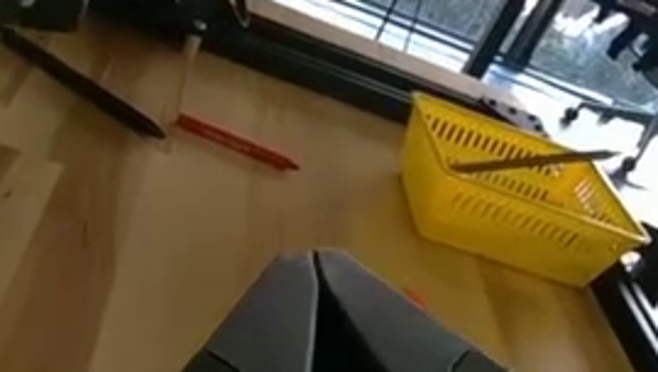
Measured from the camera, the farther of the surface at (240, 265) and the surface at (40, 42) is the surface at (40, 42).
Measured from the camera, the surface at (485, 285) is 511mm away.
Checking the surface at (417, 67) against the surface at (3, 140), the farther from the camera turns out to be the surface at (417, 67).
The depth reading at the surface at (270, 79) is 629mm.
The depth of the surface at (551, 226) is 523mm.
